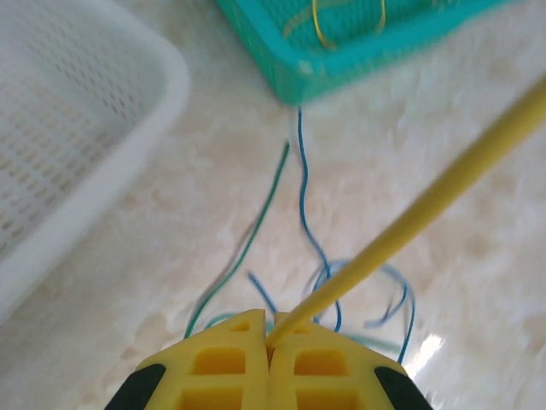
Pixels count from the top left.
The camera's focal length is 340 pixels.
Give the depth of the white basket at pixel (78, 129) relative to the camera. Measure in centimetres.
Approx. 27.7 cm.

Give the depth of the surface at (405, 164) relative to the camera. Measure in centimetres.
Approx. 30.4 cm.

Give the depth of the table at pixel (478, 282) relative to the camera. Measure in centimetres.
Approx. 27.7 cm.

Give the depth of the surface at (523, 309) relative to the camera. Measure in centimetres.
Approx. 27.4 cm.

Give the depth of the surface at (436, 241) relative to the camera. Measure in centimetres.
Approx. 28.4 cm.

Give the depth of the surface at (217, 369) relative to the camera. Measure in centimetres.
Approx. 7.4 cm.

